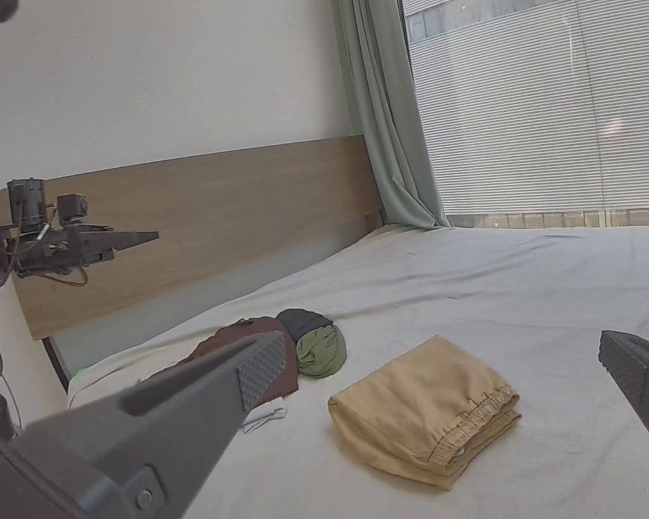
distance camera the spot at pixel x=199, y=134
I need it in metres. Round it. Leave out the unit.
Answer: 1.1
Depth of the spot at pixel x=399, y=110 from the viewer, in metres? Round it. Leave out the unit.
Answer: 1.4
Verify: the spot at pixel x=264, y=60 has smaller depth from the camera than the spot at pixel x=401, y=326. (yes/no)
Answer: No
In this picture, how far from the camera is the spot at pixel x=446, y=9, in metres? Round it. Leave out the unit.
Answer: 1.2
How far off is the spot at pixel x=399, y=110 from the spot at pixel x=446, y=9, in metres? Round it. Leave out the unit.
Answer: 0.6
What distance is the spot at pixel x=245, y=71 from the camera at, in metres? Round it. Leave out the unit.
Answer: 1.2
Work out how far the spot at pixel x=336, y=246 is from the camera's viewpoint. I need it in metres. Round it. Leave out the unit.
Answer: 1.5
